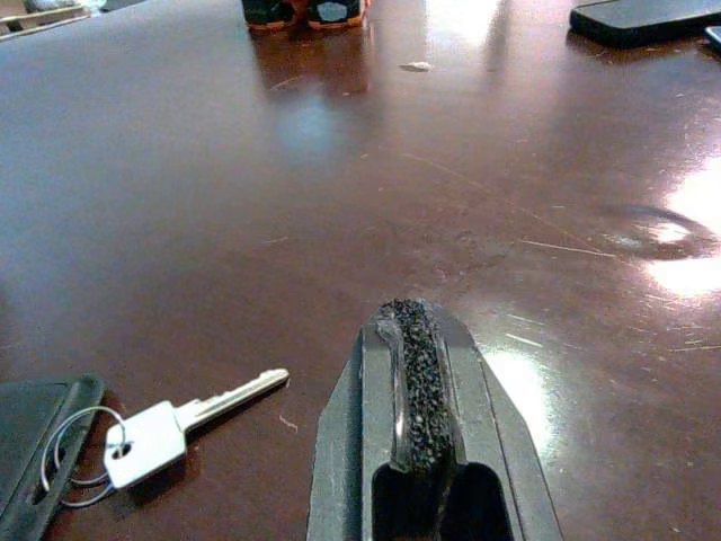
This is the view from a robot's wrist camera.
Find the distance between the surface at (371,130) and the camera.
10.8 in, roughly.
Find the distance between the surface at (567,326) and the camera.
5.7 in, roughly.
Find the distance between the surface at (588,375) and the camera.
5.1 in, roughly.
